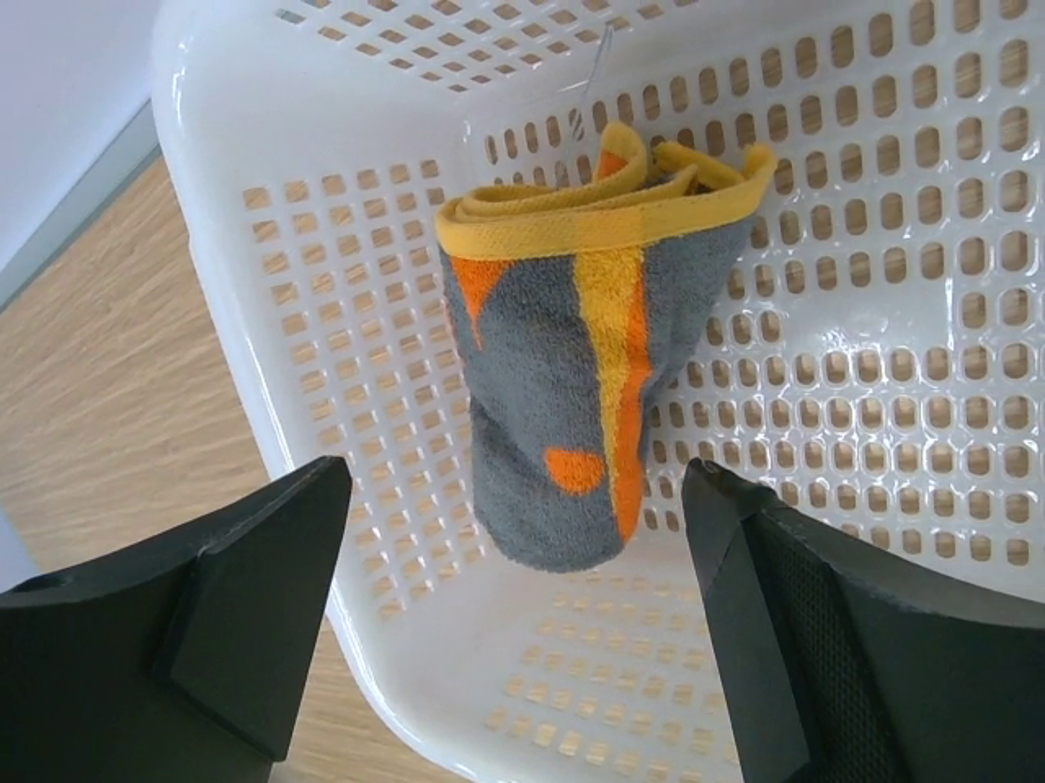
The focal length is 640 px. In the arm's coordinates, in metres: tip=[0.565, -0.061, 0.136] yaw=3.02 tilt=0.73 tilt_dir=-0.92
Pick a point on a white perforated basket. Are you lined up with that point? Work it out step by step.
White perforated basket: at (312, 312)
Going straight down, the gripper lands at: (606, 398)
Gap right in the picture ~ -0.106 m
Gap up in the picture ~ 0.014 m
Picture right, in the arm's axes = (cos(yaw), sin(yaw)) = (cos(3.02), sin(3.02)) = (-0.993, 0.121)
Picture up, in the arm's axes = (-sin(yaw), cos(yaw)) = (-0.121, -0.993)
Move = gap right * picture right + gap up * picture up = -0.106 * (-0.993, 0.121) + 0.014 * (-0.121, -0.993) = (0.104, -0.027) m
Target = tip + move = (0.565, -0.061) + (0.104, -0.027) = (0.669, -0.088) m
Distance to move = sqrt(0.104**2 + (-0.027)**2) = 0.107 m
Lined up (within 0.02 m)? 0.107 >= 0.02, so no
